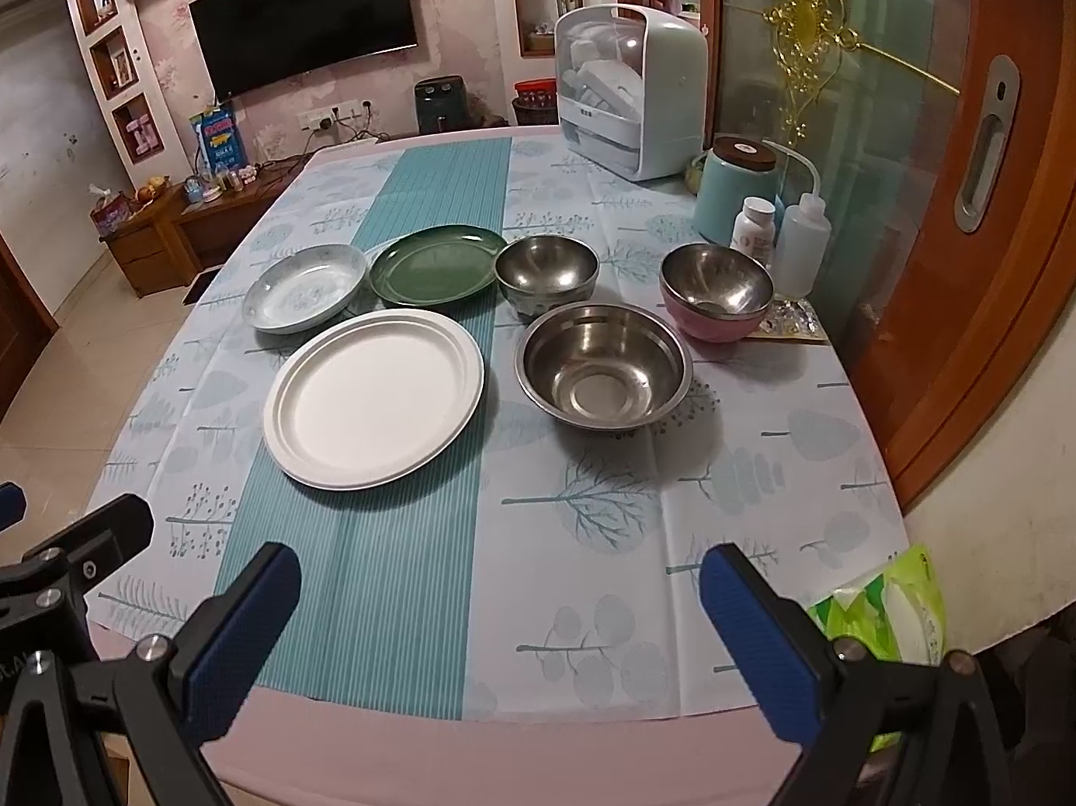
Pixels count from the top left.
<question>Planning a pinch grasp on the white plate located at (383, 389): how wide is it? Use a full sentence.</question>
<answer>The span of the white plate located at (383, 389) from edge to edge is 22.3 cm.</answer>
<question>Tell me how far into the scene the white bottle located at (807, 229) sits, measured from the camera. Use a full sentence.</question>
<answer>The image puts the white bottle located at (807, 229) at a depth of 42.8 cm.</answer>
